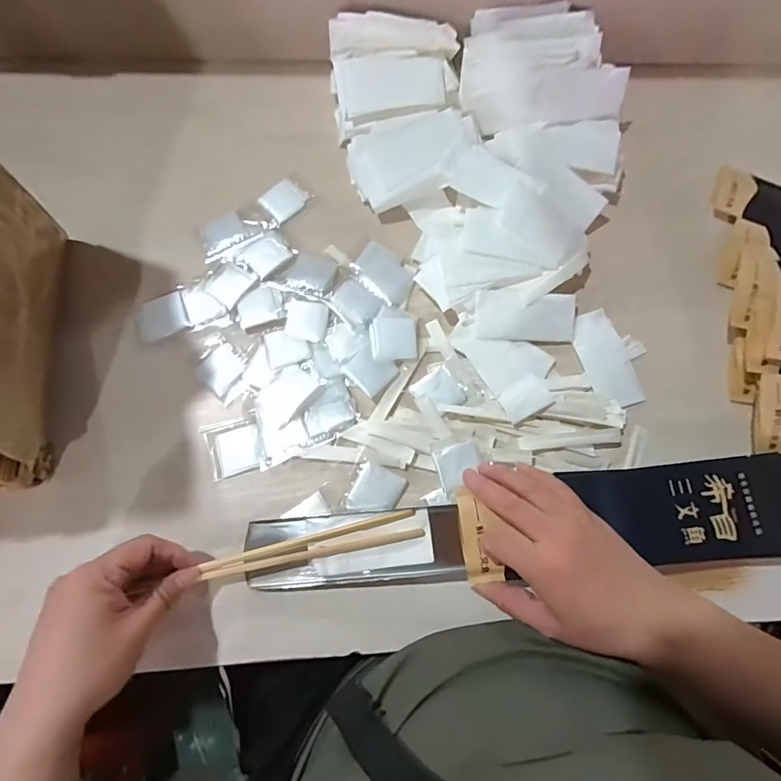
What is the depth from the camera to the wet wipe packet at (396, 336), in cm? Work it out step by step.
Edges: (369, 339), (417, 339)
Actual span across the view ~ 4.4 cm
Span in the image = 417 - 369 = 48 px
Focal length ~ 440 px
Depth = focal length * actual span / span in the image = 440 * 4.4 / 48 = 40.3 cm
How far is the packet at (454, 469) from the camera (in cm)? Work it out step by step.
Edges: (438, 449), (452, 499)
Actual span across the view ~ 4.6 cm
Span in the image = sqrt((452 - 438)**2 + (499 - 449)**2) = 52 px
Depth = focal length * actual span / span in the image = 440 * 4.6 / 52 = 38.9 cm
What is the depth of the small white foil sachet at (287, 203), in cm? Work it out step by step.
Edges: (272, 221), (308, 193)
Actual span across the view ~ 4.8 cm
Span in the image = sqrt((308 - 272)**2 + (221 - 193)**2) = 46 px
Depth = focal length * actual span / span in the image = 440 * 4.8 / 46 = 45.9 cm
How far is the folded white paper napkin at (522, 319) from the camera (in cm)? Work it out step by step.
Edges: (475, 312), (575, 319)
Actual span across the view ~ 9.6 cm
Span in the image = sqrt((575 - 475)**2 + (319 - 312)**2) = 100 px
Depth = focal length * actual span / span in the image = 440 * 9.6 / 100 = 42.2 cm
